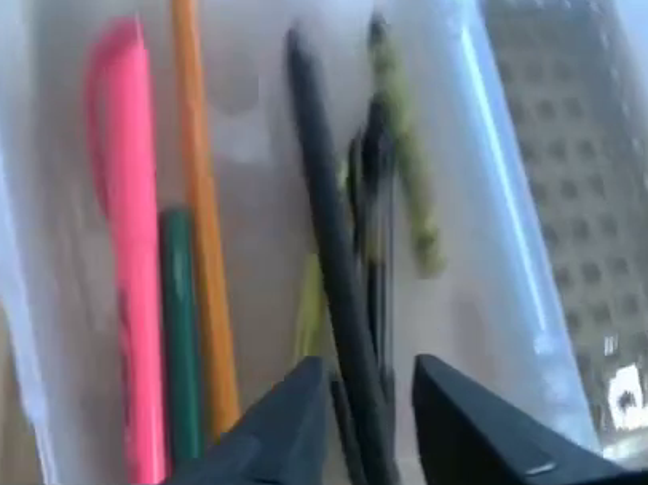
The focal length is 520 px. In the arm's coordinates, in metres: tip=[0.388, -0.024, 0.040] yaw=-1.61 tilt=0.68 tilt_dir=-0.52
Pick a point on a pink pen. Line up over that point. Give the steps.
Pink pen: pixel (120, 118)
Where the gripper would land: (300, 385)
Offset right in the picture ≈ -0.055 m
Offset up in the picture ≈ 0.067 m
Picture right, in the arm's axes = (cos(yaw), sin(yaw)) = (cos(-1.61), sin(-1.61)) = (-0.039, -0.999)
Picture up, in the arm's axes = (-sin(yaw), cos(yaw)) = (0.999, -0.039)
Move = offset right * picture right + offset up * picture up = -0.055 * (-0.039, -0.999) + 0.067 * (0.999, -0.039) = (0.069, 0.052) m
Goal = tip + move = (0.388, -0.024) + (0.069, 0.052) = (0.457, 0.028) m
Length of the move = sqrt(0.069^2 + 0.052^2) = 0.086 m
Lined up before the move (within 0.02 m)? 0.086 >= 0.02, so no
